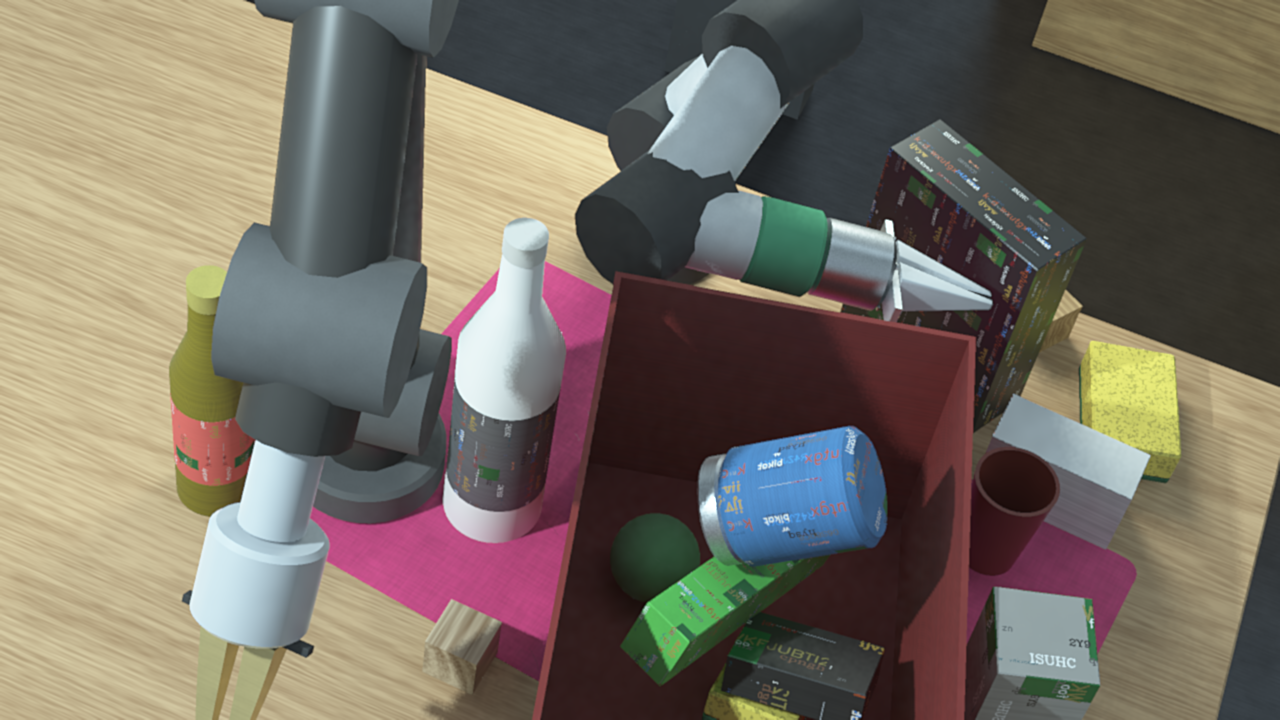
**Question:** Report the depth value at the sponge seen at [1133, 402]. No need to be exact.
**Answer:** ~173 centimeters

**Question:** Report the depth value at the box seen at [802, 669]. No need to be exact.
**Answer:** ~142 centimeters

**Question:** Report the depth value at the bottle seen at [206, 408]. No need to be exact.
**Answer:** ~149 centimeters

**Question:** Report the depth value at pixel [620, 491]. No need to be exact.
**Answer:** ~164 centimeters

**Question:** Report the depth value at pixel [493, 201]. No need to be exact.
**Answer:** ~183 centimeters

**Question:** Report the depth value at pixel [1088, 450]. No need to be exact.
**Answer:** ~165 centimeters

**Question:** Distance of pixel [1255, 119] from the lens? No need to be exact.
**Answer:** ~330 centimeters

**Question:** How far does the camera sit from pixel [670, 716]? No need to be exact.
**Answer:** ~152 centimeters

